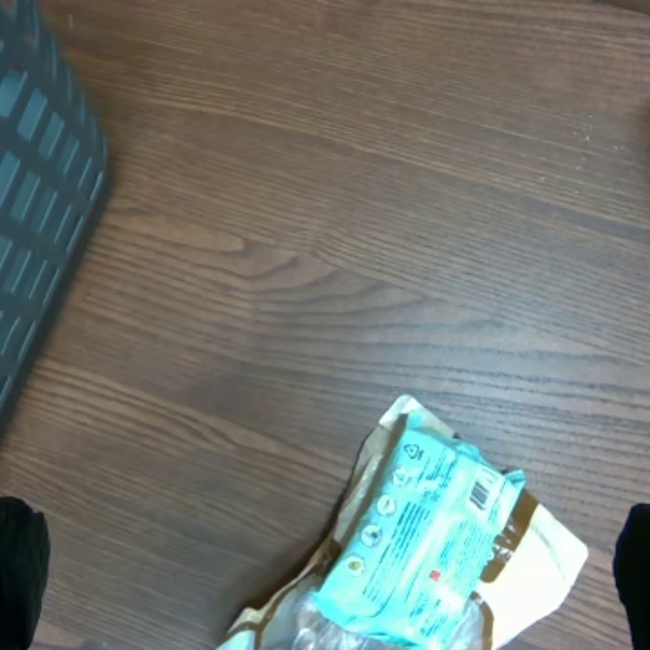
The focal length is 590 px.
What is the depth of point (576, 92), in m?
0.42
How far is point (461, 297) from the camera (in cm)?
40.3
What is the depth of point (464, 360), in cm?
39.7
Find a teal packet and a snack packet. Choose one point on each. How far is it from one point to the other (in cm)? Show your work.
Teal packet: pixel (403, 576), depth ≈ 33.1 cm
Snack packet: pixel (448, 560), depth ≈ 33.2 cm
Gap across the image ≈ 2.7 cm
Depth gap = 33.2 - 33.1 = 0.1 cm
Total distance = √(gap across the image² + depth gap²) = √(2.7² + 0.1²) = 2.7 cm
